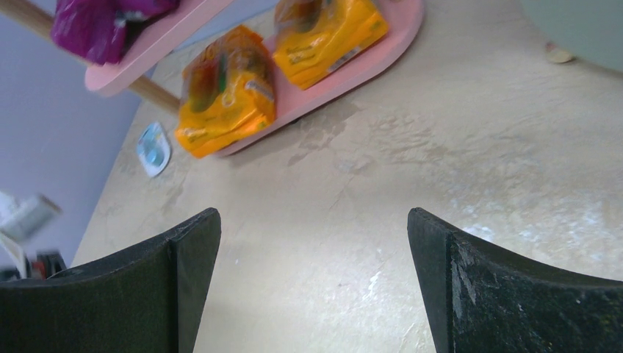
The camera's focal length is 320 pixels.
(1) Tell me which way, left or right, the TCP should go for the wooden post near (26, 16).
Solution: left
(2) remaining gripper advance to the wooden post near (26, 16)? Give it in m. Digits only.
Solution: 0.273
